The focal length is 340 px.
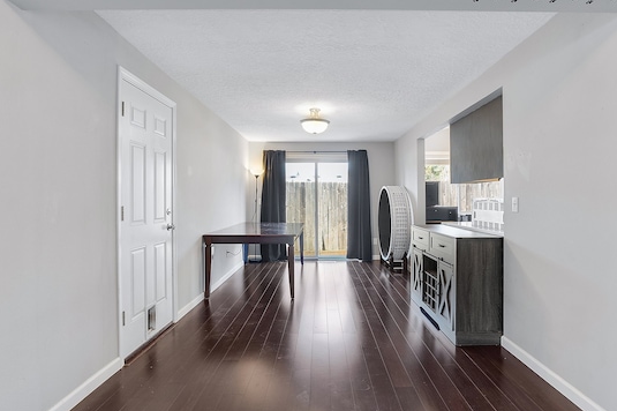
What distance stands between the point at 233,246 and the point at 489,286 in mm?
3881

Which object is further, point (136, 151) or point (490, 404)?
point (136, 151)

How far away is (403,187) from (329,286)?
2.29 meters

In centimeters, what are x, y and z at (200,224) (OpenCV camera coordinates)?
(-129, 23, 412)

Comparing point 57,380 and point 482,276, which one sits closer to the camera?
point 57,380

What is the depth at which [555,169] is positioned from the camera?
6.88 feet

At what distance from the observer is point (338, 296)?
162 inches

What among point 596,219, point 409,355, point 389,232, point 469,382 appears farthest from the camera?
point 389,232

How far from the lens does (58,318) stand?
1.91 metres

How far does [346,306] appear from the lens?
3.72m

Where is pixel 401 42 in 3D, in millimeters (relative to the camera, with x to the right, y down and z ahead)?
(697, -1210, 2492)

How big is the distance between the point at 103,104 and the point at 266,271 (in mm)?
3839

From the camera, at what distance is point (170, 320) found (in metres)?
3.28

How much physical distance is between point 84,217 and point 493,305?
119 inches

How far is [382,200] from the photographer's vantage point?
249 inches

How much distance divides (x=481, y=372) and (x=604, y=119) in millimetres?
1729

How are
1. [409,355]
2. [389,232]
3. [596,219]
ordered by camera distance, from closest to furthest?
[596,219] < [409,355] < [389,232]

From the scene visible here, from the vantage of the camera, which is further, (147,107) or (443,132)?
(443,132)

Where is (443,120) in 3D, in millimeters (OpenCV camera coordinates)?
(1632, -1020, 4016)

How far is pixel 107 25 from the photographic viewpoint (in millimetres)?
2369

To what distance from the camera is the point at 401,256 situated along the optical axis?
5531 mm

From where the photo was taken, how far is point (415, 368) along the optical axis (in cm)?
233

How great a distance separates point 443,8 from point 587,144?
43.9 inches
